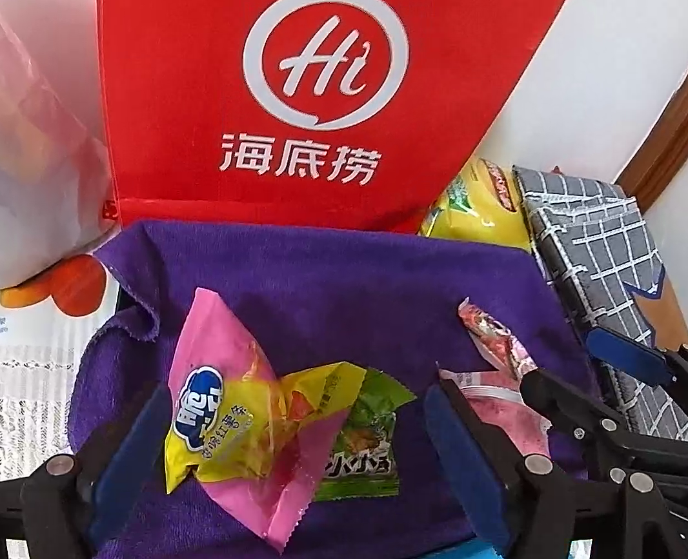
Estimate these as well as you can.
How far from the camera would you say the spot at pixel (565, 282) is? about 12.5 in
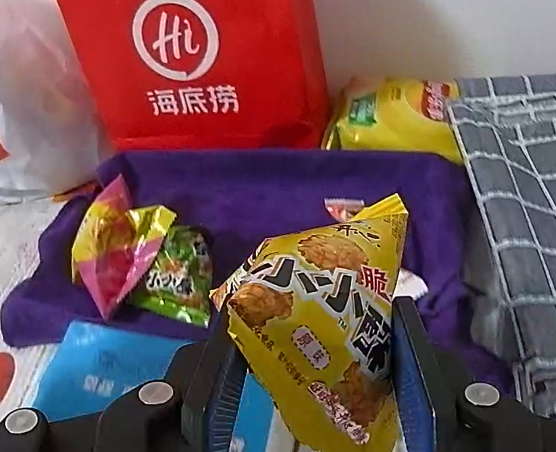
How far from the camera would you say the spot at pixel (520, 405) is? about 2.8 in
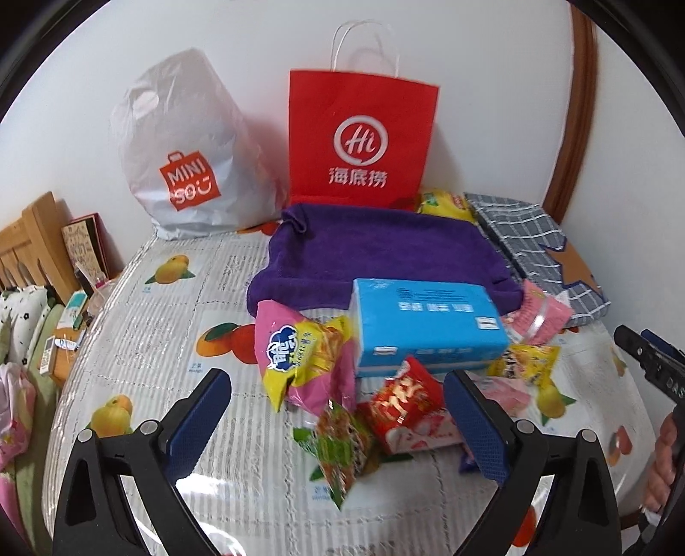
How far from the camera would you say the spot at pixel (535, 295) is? about 10.0 in
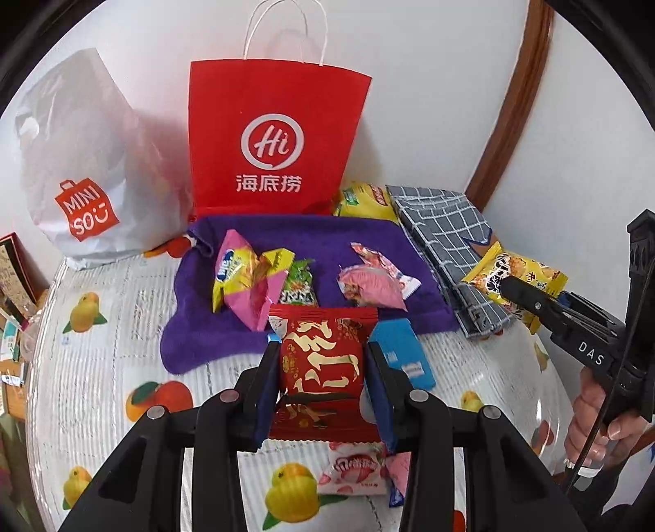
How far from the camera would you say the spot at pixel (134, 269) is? about 11.6 in
